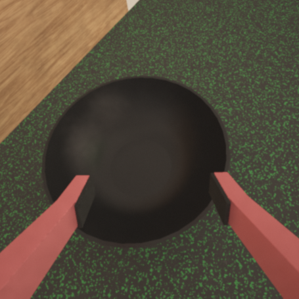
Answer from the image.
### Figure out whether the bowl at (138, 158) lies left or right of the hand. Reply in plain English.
Left!

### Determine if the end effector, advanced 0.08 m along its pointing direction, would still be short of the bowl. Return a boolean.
True

